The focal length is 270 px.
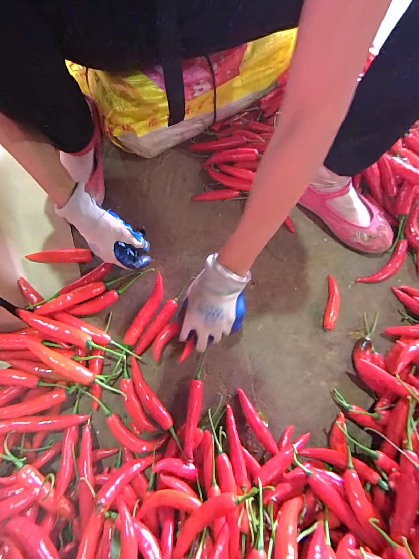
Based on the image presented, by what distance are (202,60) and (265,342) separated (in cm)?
50.1

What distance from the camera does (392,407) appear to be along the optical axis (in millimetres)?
427

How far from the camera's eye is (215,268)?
1.229ft

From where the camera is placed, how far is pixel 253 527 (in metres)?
0.357

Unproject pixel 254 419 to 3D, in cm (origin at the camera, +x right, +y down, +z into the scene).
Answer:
(7.0, 22.0, 43.4)

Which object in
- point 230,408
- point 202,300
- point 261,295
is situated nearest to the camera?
point 202,300

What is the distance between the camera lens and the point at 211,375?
461 mm

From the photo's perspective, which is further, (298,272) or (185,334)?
(298,272)

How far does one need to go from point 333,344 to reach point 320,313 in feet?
0.185

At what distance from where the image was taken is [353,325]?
490 mm

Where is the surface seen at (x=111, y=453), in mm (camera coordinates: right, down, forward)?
(-155, 271, 421)

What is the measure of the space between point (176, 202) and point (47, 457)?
1.570ft

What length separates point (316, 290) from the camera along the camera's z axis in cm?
49.9

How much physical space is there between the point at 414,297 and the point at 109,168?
2.007 feet

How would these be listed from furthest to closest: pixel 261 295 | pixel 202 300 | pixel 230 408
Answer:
pixel 261 295 → pixel 230 408 → pixel 202 300

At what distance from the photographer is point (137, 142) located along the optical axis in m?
0.474

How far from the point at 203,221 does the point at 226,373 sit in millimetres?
284

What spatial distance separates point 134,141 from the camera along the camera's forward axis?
47.3 centimetres

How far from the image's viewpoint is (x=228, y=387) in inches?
17.99

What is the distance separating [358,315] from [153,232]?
1.336 feet

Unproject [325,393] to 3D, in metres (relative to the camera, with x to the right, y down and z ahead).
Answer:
(0.193, 0.190, 0.467)

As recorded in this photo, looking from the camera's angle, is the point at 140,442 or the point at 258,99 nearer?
the point at 140,442

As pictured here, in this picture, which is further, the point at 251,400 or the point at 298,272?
the point at 298,272
